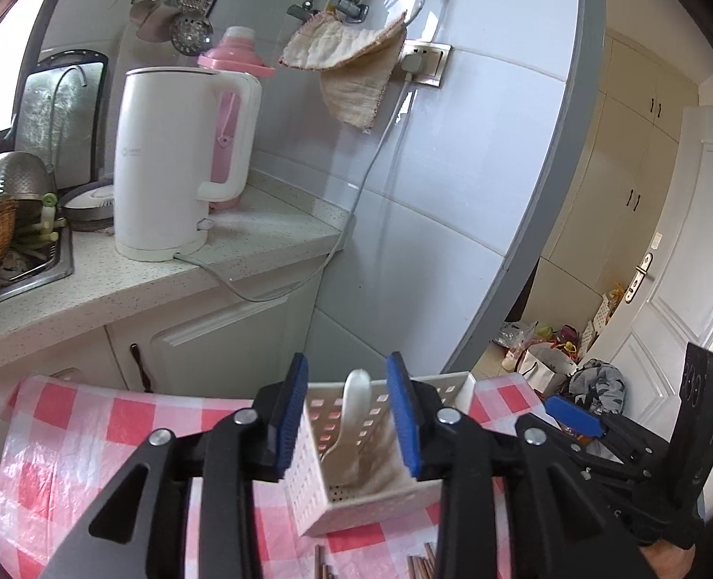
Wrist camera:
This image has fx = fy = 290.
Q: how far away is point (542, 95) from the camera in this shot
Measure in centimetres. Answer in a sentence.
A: Point (542, 95) lies at roughly 29.7 cm from the camera.
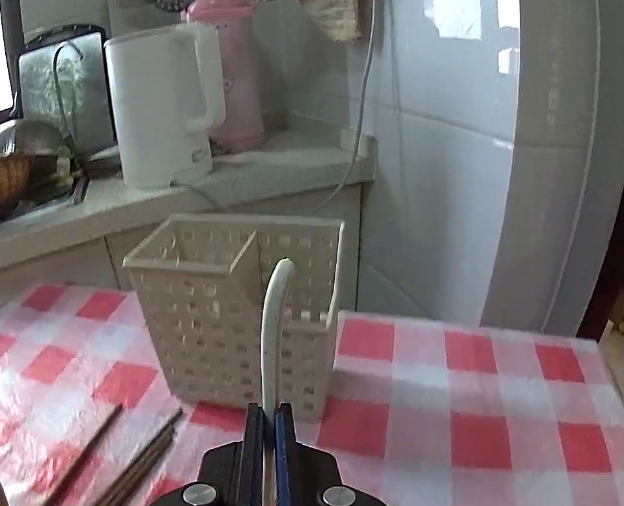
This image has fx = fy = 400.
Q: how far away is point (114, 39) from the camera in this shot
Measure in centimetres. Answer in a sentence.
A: Point (114, 39) lies at roughly 48.5 cm from the camera.
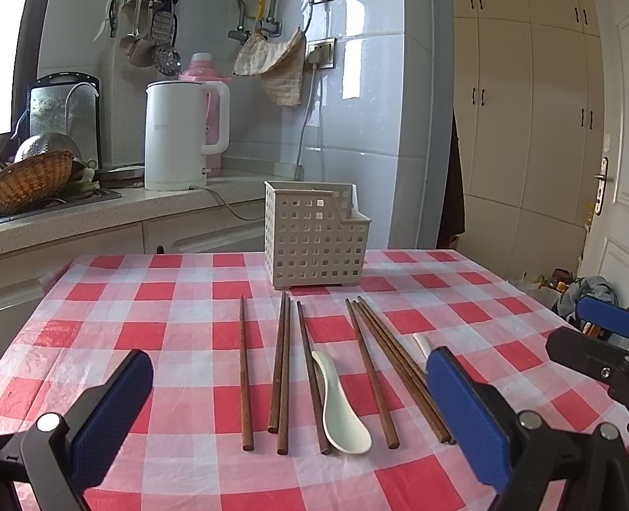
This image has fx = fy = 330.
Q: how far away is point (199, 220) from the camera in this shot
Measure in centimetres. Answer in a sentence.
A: Point (199, 220) lies at roughly 72.8 cm from the camera.
